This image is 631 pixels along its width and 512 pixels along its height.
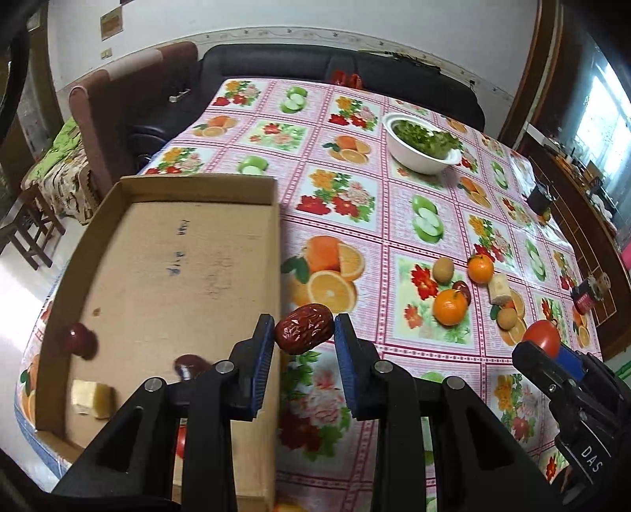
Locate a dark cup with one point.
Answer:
[538,197]

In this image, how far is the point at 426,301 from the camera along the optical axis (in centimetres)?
22.2

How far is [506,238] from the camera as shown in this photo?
0.959ft

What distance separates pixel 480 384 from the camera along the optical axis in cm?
16.7

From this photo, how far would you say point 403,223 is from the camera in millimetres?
282

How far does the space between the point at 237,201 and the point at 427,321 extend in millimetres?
240

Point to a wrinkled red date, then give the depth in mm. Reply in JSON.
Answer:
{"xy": [303, 332], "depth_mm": 111}

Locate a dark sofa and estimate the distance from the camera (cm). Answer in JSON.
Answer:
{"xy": [335, 63], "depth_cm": 103.3}

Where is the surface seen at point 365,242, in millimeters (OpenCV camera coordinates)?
(67, -17, 259)

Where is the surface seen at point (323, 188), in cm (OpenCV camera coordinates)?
(2.6, -9.0, 30.4)

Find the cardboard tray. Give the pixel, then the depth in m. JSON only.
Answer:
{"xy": [197, 185], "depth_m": 0.248}

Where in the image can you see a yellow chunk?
(93, 399)

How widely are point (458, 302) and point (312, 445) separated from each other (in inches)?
6.85

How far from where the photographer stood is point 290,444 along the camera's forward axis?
13.8 centimetres

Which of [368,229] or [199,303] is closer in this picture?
[199,303]

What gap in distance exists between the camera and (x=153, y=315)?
17.7cm

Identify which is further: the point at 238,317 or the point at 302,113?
the point at 302,113

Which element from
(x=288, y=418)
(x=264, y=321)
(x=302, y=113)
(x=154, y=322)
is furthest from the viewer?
(x=302, y=113)

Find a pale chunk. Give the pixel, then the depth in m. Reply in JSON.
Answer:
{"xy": [499, 290], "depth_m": 0.209}

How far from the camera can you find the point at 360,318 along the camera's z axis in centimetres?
20.6

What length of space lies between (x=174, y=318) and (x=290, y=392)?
0.11 meters

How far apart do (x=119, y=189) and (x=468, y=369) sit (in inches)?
17.11

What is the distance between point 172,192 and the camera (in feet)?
0.82
